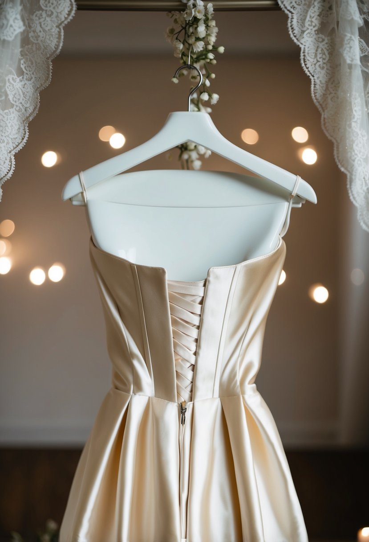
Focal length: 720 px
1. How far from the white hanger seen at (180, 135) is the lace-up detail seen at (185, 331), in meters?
approx 0.34 meters
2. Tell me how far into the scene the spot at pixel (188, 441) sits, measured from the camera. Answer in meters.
Around 1.19 meters.
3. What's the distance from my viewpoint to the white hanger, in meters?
1.25 meters or so.
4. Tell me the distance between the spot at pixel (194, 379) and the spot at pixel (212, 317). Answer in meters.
approx 0.11 meters
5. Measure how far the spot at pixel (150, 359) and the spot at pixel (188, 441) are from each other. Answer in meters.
My estimate is 0.15 meters.
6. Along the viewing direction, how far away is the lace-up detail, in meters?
Around 1.21 meters.
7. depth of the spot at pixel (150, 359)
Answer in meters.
Maybe 1.21 meters.
